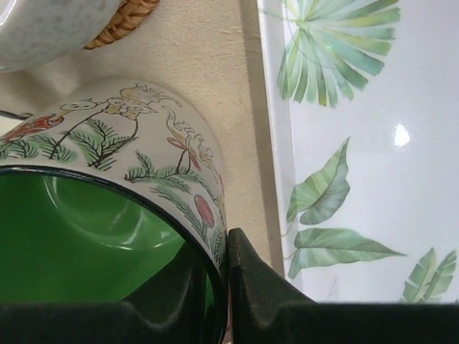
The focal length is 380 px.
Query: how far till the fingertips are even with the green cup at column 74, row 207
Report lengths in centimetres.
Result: 2.9 cm
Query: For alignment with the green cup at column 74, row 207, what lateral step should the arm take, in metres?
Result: left: 0.070 m
